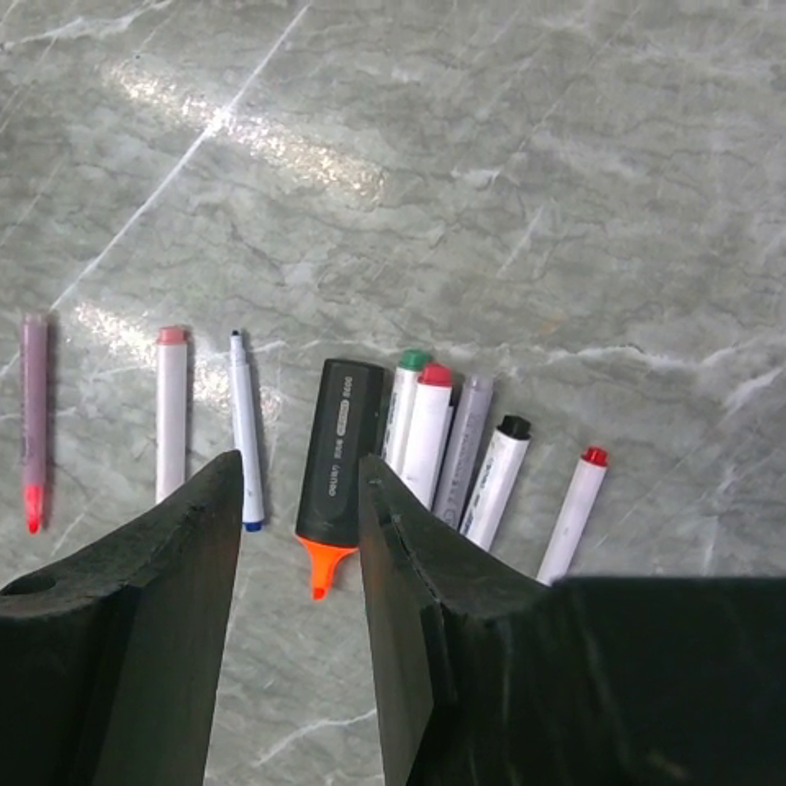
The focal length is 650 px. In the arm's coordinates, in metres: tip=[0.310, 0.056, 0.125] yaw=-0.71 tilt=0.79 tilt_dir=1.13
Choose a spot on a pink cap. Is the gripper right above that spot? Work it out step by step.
Pink cap: pixel (171, 334)
Going straight down, the gripper lands at: (379, 405)
Error right in the picture ≈ -0.088 m
Error up in the picture ≈ 0.026 m
Picture right, in the arm's axes = (cos(yaw), sin(yaw)) = (cos(-0.71), sin(-0.71)) = (0.758, -0.652)
Picture up, in the arm's axes = (-sin(yaw), cos(yaw)) = (0.652, 0.758)
Move = error right × picture right + error up × picture up = -0.088 × (0.758, -0.652) + 0.026 × (0.652, 0.758) = (-0.050, 0.077) m
Goal = tip + move = (0.310, 0.056) + (-0.050, 0.077) = (0.260, 0.133) m
Distance to move = √((-0.050)² + 0.077²) = 0.092 m
Lined up (within 0.02 m)? 0.092 ≥ 0.02, so no
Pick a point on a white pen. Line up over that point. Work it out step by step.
White pen: pixel (244, 413)
Going straight down, the gripper lands at: (379, 405)
Error right in the picture ≈ -0.057 m
Error up in the picture ≈ -0.006 m
Picture right, in the arm's axes = (cos(yaw), sin(yaw)) = (cos(-0.71), sin(-0.71)) = (0.758, -0.652)
Picture up, in the arm's axes = (-sin(yaw), cos(yaw)) = (0.652, 0.758)
Move = error right × picture right + error up × picture up = -0.057 × (0.758, -0.652) + (-0.006) × (0.652, 0.758) = (-0.047, 0.033) m
Goal = tip + move = (0.310, 0.056) + (-0.047, 0.033) = (0.263, 0.089) m
Distance to move = √((-0.047)² + 0.033²) = 0.057 m
Lined up to begin with (within 0.02 m)? 0.057 ≥ 0.02, so no
